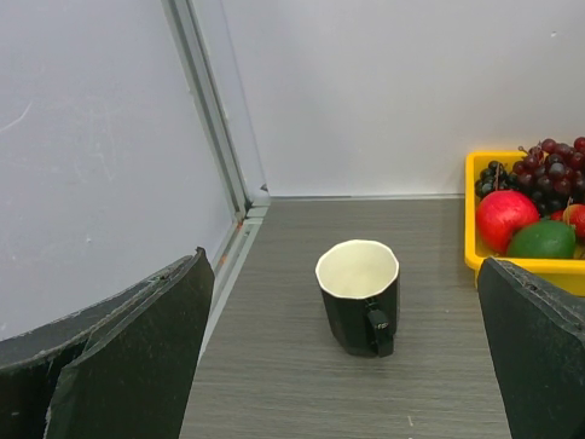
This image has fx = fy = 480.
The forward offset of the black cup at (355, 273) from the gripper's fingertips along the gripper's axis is 20 cm.
